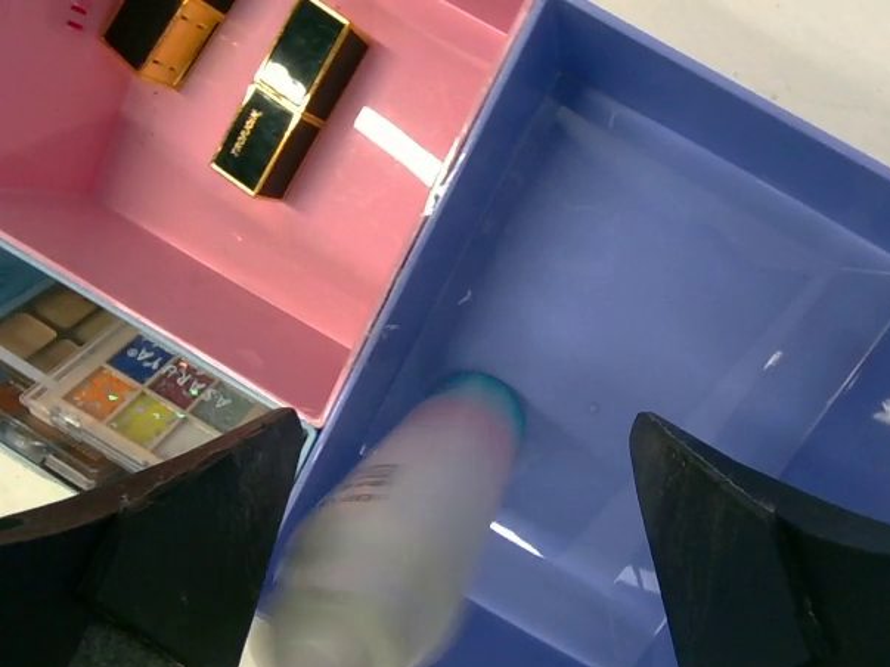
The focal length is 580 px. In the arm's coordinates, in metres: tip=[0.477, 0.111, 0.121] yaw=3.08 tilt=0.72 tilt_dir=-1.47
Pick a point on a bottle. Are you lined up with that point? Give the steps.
Bottle: at (378, 567)
Spot straight below the gripper: (504, 358)
Gap right in the picture ≈ -0.011 m
Gap up in the picture ≈ -0.021 m
Picture right, in the arm's axes = (cos(yaw), sin(yaw)) = (cos(3.08), sin(3.08)) = (-0.998, 0.062)
Picture up, in the arm's axes = (-sin(yaw), cos(yaw)) = (-0.062, -0.998)
Move = gap right × picture right + gap up × picture up = -0.011 × (-0.998, 0.062) + (-0.021) × (-0.062, -0.998) = (0.012, 0.020) m
Target = tip + move = (0.477, 0.111) + (0.012, 0.020) = (0.489, 0.131) m
Distance to move = √(0.012² + 0.020²) = 0.023 m
Lined up (within 0.02 m)? 0.023 ≥ 0.02, so no
